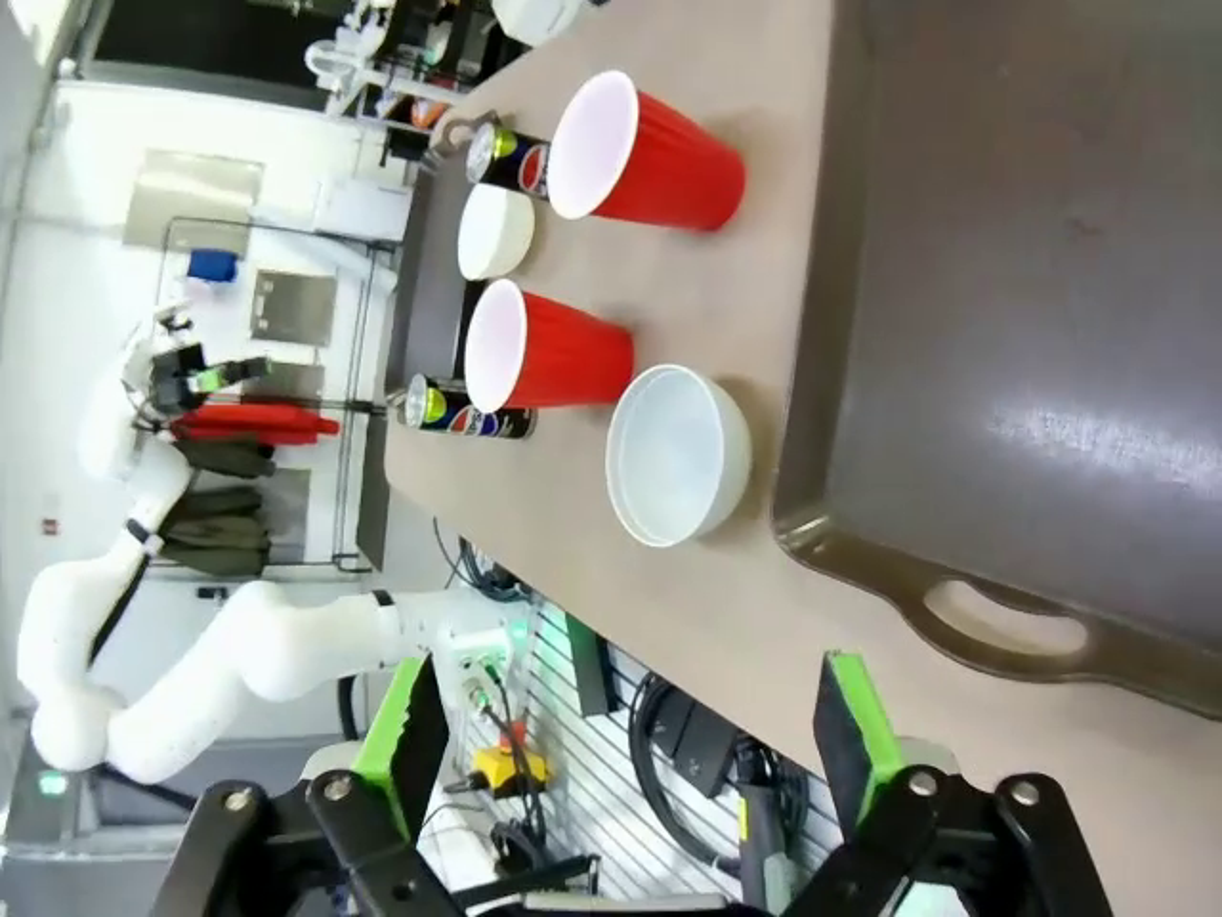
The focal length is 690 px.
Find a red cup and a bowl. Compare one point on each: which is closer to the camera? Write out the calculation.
Red cup: pixel (631, 161), depth ~ 36.7 cm
Bowl: pixel (680, 438), depth ~ 47.4 cm
Compare the depths: 36.7 < 47.4
Closer to the camera: red cup
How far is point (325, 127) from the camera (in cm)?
350.5
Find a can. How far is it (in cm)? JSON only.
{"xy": [506, 157], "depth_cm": 52.1}
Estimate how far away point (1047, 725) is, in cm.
25.9
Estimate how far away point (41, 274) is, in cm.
287.8
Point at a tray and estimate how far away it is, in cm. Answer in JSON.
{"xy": [1003, 425], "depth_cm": 28.6}
